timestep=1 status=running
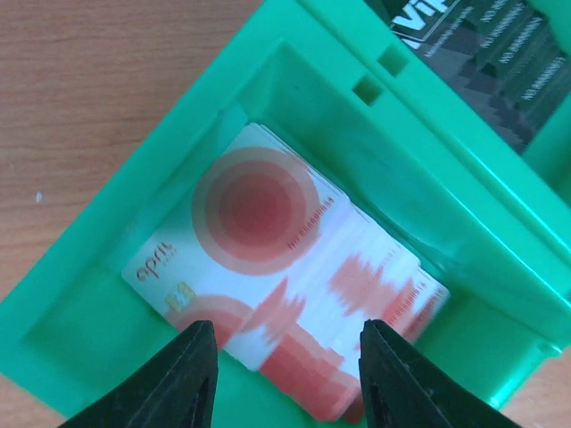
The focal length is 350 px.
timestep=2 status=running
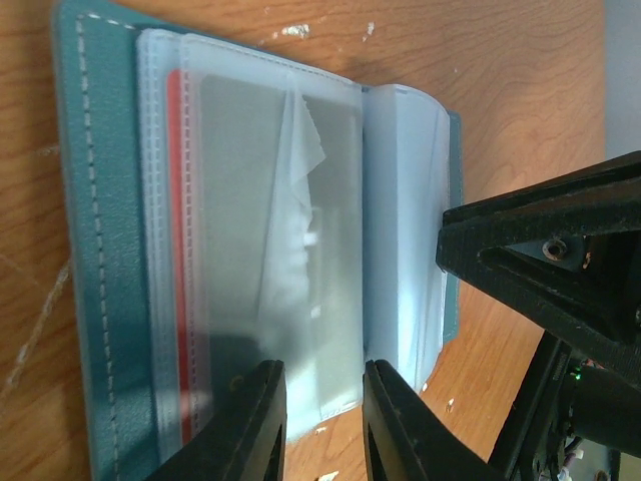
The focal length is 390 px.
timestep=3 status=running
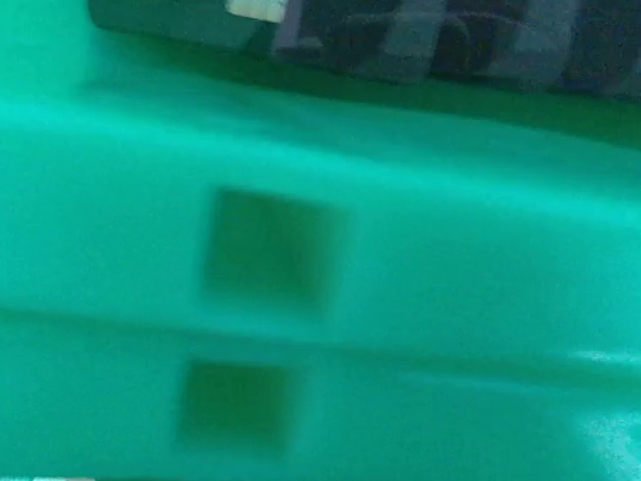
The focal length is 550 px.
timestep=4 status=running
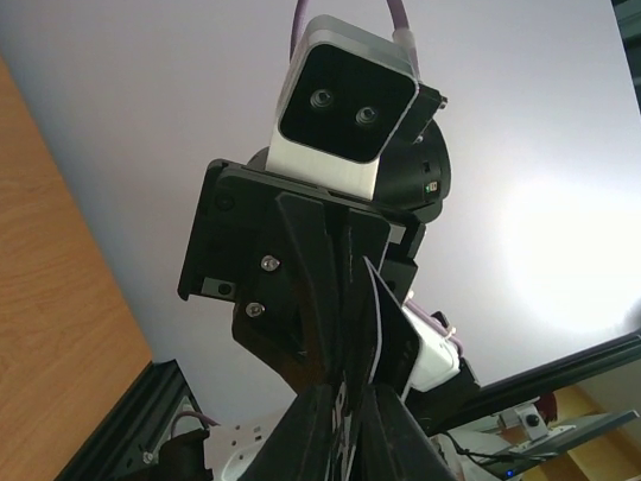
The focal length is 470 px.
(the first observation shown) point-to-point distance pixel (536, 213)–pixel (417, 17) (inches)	4.4
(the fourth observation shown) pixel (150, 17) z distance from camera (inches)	30.3
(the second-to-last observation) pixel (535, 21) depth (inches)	3.4
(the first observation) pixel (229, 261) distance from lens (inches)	5.9
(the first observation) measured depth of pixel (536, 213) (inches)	4.1
